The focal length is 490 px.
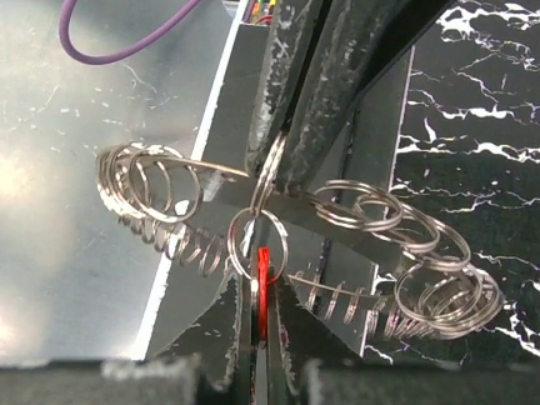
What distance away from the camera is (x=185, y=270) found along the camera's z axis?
1.291ft

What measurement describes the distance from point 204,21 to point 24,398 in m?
0.483

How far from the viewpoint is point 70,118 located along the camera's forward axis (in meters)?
0.453

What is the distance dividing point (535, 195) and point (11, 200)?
0.443m

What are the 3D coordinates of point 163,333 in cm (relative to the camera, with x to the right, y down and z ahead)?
(-8.3, 10.2, 37.8)

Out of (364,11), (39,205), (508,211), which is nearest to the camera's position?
(364,11)

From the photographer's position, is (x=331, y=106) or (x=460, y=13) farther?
(x=460, y=13)

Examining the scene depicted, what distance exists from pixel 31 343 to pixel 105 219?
0.115 meters

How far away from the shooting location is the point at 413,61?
440mm

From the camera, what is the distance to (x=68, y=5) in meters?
0.330

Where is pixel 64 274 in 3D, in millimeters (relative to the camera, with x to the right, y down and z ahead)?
(-171, 60, 404)

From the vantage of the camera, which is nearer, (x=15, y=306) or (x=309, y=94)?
(x=309, y=94)

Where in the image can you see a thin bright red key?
(263, 270)

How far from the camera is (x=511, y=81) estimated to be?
1.394ft

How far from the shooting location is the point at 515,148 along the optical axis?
0.405m

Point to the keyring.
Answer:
[366,211]

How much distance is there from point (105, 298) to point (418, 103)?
1.019ft

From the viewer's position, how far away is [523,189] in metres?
0.393

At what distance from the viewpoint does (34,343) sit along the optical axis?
1.272 ft
